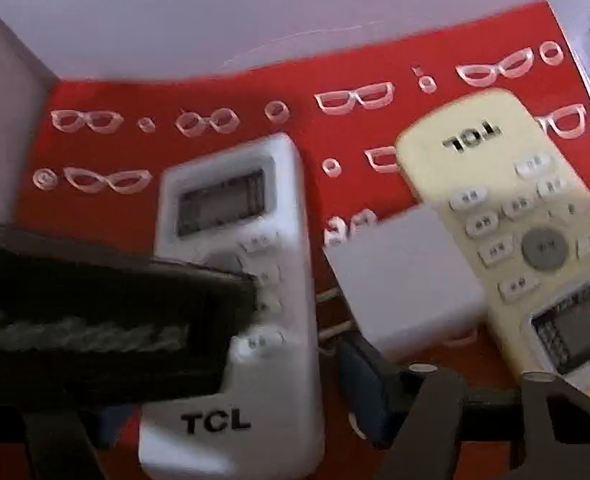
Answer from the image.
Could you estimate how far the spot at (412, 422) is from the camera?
8 centimetres
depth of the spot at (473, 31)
22 centimetres
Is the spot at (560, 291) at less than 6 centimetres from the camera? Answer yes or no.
No
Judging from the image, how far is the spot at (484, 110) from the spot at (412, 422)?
14 centimetres
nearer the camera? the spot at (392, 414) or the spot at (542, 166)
The spot at (392, 414)
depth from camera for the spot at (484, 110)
19 centimetres
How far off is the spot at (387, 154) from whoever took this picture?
20 centimetres
